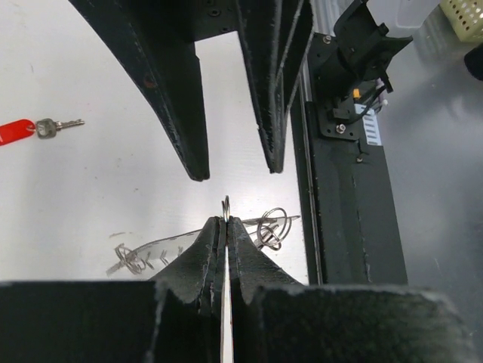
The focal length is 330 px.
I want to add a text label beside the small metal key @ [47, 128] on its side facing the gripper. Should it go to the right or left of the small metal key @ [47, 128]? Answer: right
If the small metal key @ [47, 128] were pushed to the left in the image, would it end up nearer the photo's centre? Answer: no
